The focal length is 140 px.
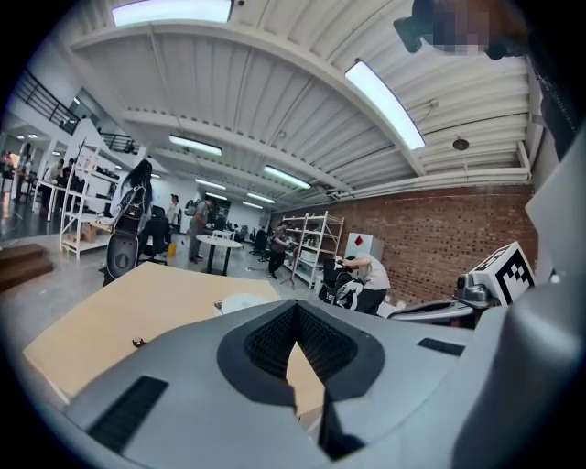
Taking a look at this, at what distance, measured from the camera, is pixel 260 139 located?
96.37 inches

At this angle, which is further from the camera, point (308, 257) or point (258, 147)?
point (308, 257)

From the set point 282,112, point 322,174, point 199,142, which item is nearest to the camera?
point 282,112

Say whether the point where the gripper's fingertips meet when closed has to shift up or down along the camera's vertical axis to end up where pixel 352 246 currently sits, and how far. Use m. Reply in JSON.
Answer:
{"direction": "down", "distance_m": 0.212}

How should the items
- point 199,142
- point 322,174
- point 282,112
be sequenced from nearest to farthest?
1. point 282,112
2. point 199,142
3. point 322,174

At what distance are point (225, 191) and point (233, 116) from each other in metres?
3.952

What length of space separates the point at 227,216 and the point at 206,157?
8.910 ft

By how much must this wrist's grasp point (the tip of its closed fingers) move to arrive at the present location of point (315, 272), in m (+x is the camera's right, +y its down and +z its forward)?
(0.505, 0.969, 3.383)

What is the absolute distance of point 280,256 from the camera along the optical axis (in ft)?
11.801

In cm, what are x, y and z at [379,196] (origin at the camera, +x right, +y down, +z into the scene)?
(197.8, -86.8, 292.0)

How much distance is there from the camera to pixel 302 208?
5805 millimetres

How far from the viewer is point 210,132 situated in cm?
204.0

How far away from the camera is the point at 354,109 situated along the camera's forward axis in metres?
1.347

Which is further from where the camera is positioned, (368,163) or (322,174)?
(322,174)

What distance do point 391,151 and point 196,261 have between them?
15.070 feet

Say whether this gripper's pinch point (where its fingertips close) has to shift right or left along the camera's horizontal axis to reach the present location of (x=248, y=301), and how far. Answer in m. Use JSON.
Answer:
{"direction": "left", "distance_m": 0.118}

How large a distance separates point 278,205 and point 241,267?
11.383 feet

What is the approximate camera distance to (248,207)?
5982 mm

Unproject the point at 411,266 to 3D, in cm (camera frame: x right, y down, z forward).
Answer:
(208.2, 59.3, 202.6)

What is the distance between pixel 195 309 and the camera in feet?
1.749

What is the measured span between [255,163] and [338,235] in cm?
305.4

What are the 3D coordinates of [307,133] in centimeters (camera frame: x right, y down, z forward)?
(19.6, -170.4, 205.2)

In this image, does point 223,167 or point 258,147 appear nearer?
point 258,147

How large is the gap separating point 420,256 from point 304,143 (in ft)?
9.704

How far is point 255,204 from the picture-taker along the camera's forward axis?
5.818 meters

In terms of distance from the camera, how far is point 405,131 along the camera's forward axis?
1.059 m

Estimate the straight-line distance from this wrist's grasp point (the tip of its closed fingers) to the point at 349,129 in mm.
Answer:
2444
